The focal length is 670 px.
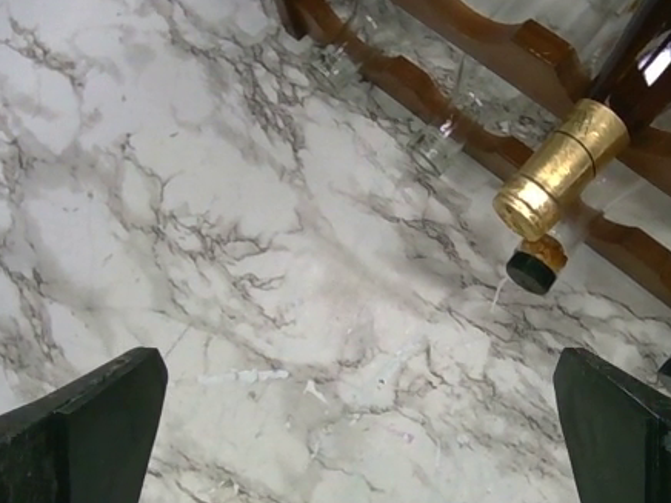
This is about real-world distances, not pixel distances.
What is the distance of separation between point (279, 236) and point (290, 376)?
3.84 inches

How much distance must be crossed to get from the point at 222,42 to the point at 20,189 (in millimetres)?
188

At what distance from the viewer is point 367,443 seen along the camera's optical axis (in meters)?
0.409

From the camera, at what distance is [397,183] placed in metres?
0.464

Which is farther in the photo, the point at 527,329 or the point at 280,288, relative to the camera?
the point at 280,288

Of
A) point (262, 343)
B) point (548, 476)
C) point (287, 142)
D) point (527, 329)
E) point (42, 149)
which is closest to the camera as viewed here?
point (548, 476)

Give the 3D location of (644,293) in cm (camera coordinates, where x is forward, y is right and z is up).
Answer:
(40.8, 19.5, -2.6)

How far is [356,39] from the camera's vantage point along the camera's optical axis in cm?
46.8

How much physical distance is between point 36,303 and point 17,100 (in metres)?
0.172

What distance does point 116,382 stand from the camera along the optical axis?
0.124m

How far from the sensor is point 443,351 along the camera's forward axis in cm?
41.9

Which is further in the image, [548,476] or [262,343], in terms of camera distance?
[262,343]

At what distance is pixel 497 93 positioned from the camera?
47.2cm

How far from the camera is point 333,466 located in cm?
40.7

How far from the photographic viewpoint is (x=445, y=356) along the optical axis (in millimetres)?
418

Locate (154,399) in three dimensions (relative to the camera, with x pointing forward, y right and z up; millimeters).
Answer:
(145, -39, -32)

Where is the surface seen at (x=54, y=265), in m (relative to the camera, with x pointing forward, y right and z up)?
(0.490, -0.199, -0.011)

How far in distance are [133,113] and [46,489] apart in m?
0.459

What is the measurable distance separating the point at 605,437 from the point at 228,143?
42.0cm

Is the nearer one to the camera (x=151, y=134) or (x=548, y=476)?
(x=548, y=476)

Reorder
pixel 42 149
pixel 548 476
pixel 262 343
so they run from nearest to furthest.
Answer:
pixel 548 476 < pixel 262 343 < pixel 42 149

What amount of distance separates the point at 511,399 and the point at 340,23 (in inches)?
11.24

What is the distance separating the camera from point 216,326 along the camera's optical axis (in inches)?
17.80
